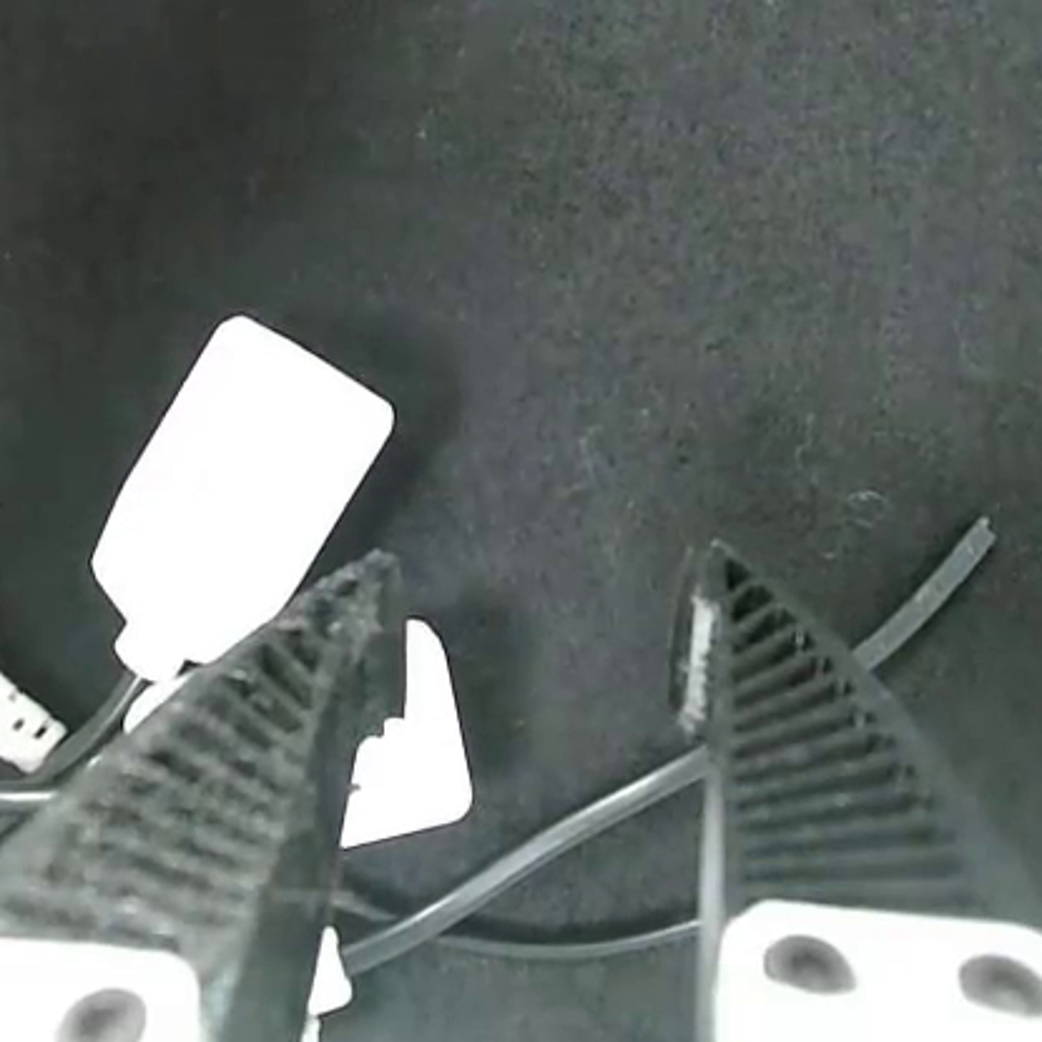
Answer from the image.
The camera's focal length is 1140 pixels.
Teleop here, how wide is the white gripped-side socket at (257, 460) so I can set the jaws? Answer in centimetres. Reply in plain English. The width of the white gripped-side socket at (257, 460) is 3.2cm.
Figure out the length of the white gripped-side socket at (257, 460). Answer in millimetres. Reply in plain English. From one end to the other, the white gripped-side socket at (257, 460) is roughly 56mm.
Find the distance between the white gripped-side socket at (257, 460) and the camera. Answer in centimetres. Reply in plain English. Looking through the camera, the white gripped-side socket at (257, 460) is about 17.6cm away.
